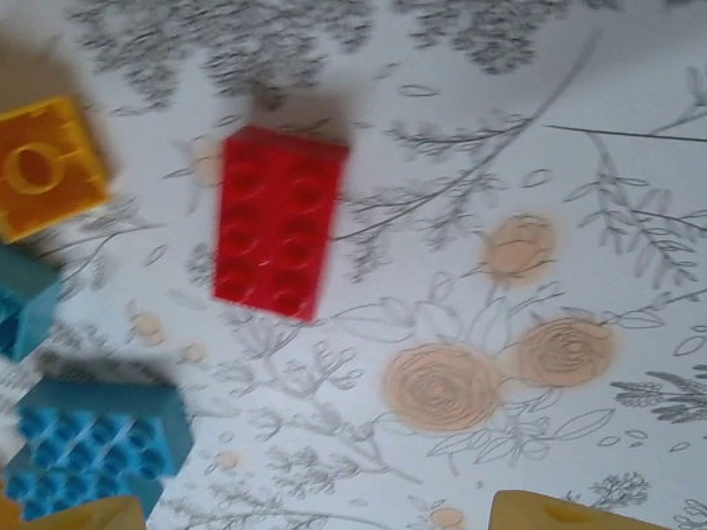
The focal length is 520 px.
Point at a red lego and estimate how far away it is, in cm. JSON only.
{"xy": [282, 222], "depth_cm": 13.7}
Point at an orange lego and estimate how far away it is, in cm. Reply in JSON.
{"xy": [30, 167], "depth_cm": 14.8}
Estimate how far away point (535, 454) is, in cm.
18.5
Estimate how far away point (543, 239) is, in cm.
14.6
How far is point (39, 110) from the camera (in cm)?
14.3
